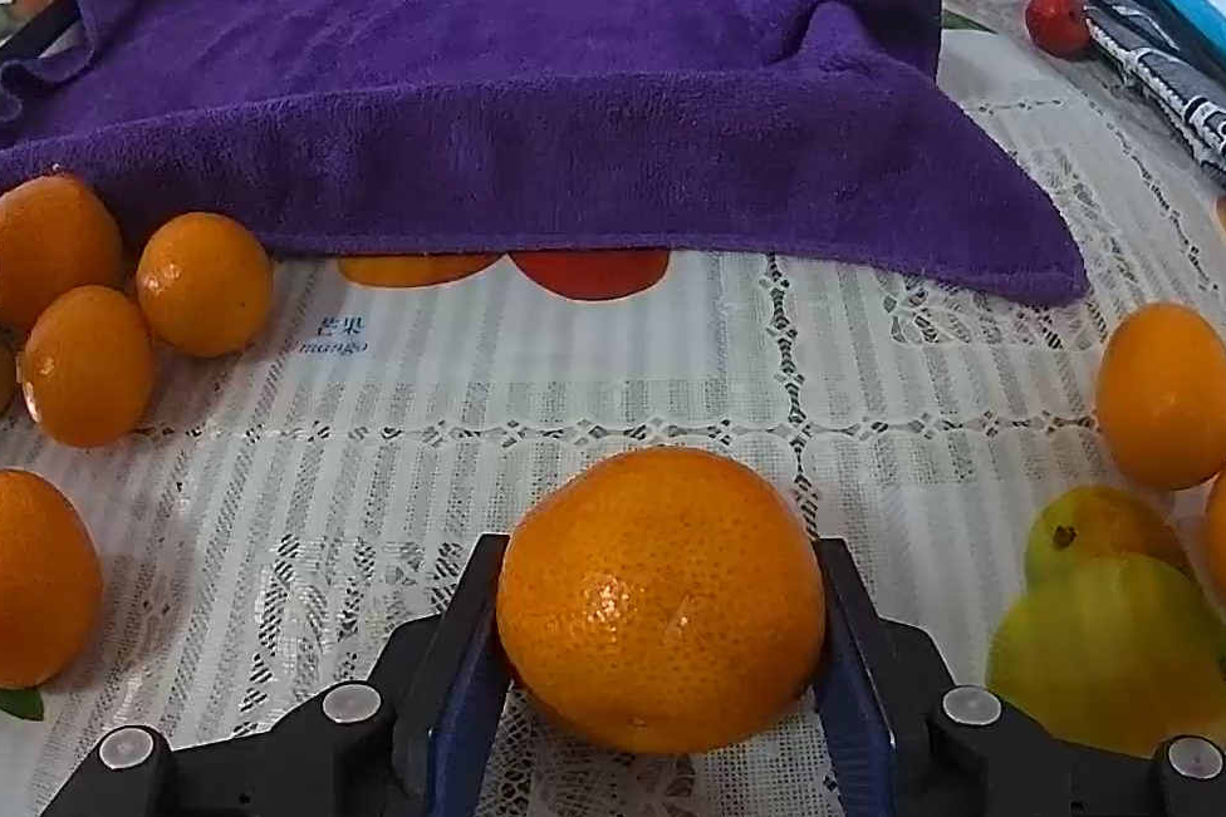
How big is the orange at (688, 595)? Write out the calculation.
Physical size ≈ 4.1 cm
Opposite edges: (504, 647), (814, 560)
Size in the image = √((814 - 504)² + (647 - 560)²) = 322 px
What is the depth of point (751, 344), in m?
0.160
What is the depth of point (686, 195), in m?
0.168
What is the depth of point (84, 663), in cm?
10.7
